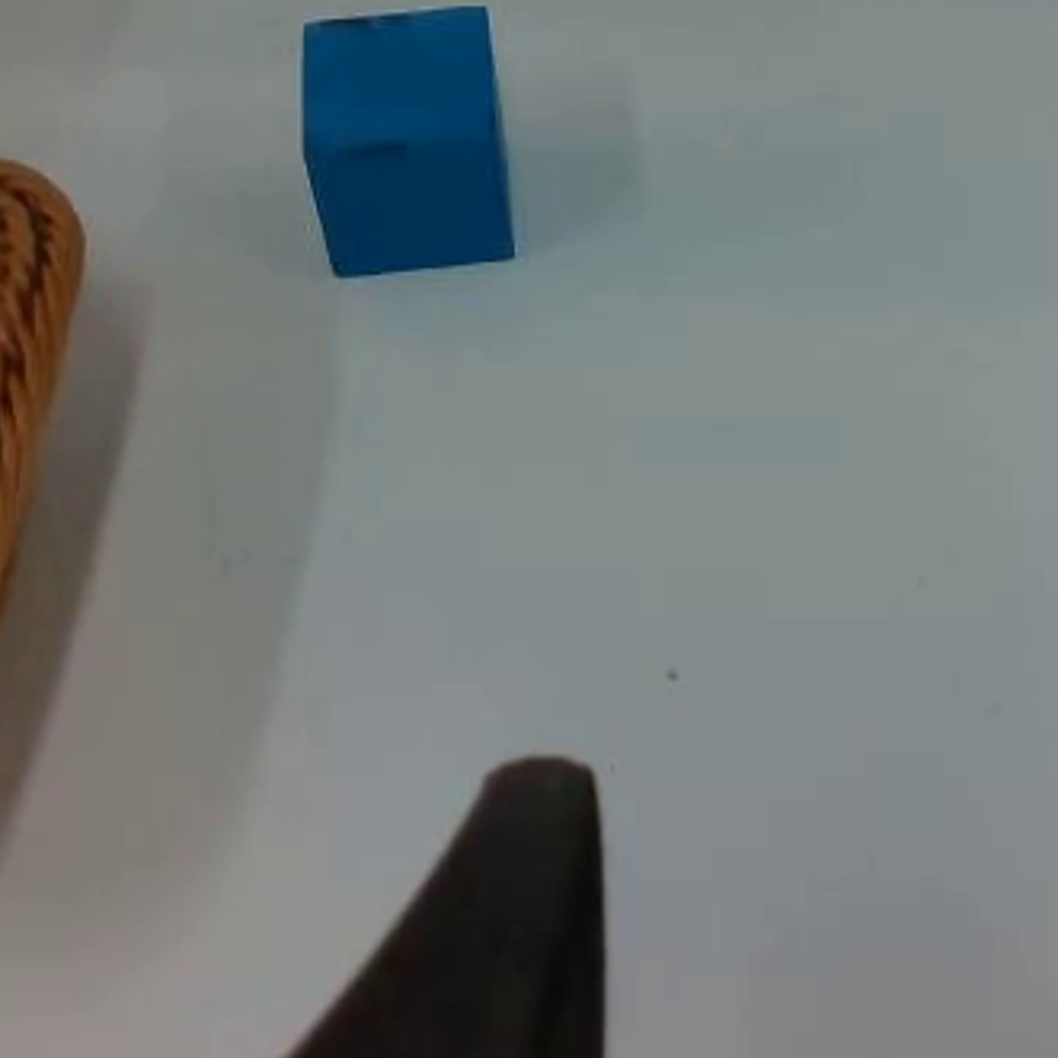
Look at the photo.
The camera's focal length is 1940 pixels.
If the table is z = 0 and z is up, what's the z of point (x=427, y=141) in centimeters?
4.7
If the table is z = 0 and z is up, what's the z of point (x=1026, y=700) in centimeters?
0.0
